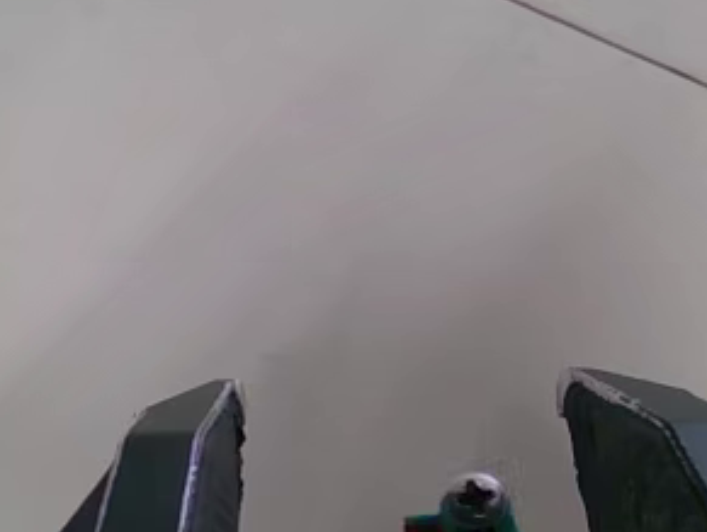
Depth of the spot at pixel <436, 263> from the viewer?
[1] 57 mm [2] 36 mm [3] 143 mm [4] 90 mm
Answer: 3
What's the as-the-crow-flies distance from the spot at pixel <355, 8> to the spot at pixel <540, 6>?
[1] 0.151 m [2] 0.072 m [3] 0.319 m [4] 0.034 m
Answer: 4
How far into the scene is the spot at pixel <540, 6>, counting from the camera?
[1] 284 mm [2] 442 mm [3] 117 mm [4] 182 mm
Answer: 4
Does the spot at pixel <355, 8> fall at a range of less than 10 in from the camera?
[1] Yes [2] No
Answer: 1
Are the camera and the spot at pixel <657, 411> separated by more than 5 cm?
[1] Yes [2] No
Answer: 1
